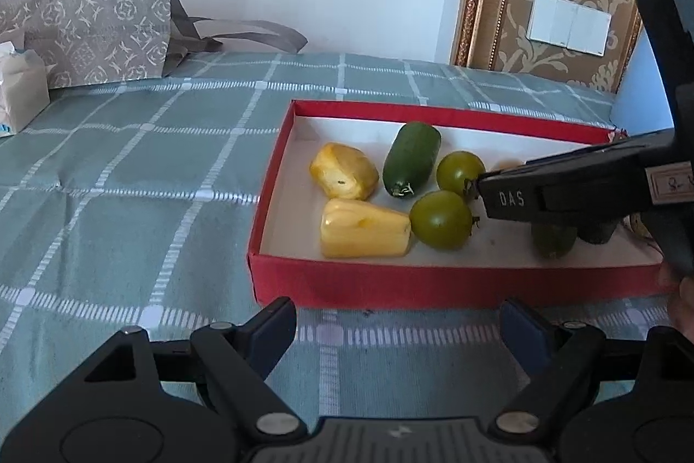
Measured across, the cucumber comes to three centimetres.
The distance separating the dark green fruit near (x=554, y=241) and the patterned grey paper bag near (x=92, y=30) is roughly fifty-four centimetres.
The range from the camera to the dark green fruit is twenty-five centimetres.
Of the two, the patterned grey paper bag and the red box, the farther is the patterned grey paper bag.
